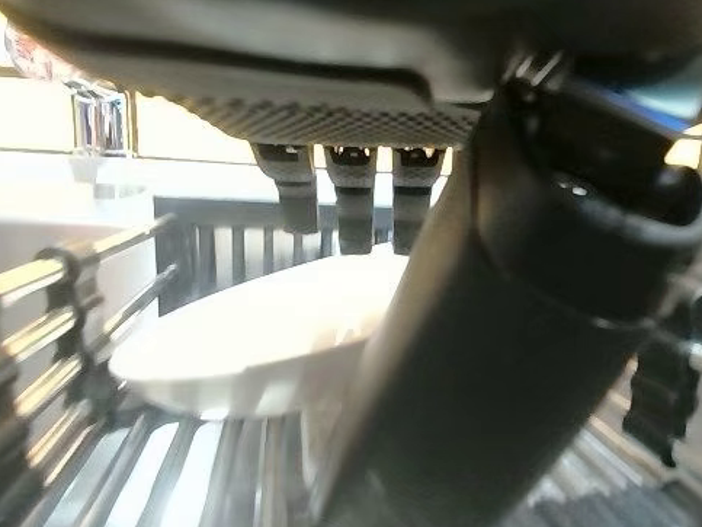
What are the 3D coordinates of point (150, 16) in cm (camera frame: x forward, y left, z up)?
(5.4, 2.2, 2.8)

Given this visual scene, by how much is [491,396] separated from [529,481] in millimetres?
21

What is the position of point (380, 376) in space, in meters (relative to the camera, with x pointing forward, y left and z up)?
(0.070, -0.005, -0.018)

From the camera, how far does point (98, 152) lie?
30.7 cm

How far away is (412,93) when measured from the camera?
0.206ft

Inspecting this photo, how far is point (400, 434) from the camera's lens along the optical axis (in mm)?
67

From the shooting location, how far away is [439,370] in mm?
59

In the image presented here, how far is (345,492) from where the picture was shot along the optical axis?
0.080m

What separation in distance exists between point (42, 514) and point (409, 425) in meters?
0.109

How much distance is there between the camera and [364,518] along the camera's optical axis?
0.260 feet

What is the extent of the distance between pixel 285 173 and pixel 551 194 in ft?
0.313

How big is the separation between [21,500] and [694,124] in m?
0.162

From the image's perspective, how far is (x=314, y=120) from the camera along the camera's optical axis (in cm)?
7.7

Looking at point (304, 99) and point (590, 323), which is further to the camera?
point (304, 99)

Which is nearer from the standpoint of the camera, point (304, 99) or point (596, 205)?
point (596, 205)

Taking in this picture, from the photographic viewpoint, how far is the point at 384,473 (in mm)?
72

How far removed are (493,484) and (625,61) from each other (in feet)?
0.197

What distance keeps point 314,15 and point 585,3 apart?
0.096 feet

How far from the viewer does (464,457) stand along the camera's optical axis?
0.063m

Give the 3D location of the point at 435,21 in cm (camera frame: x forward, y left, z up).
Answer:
(5.0, -1.0, 2.8)
